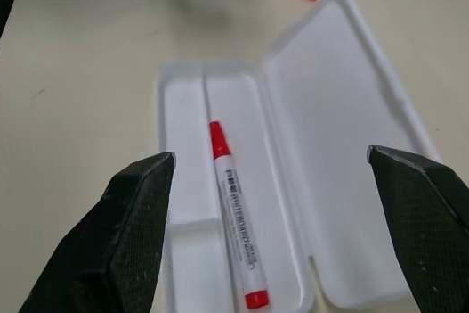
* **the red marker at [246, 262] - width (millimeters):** 14
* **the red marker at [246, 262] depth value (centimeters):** 20.4
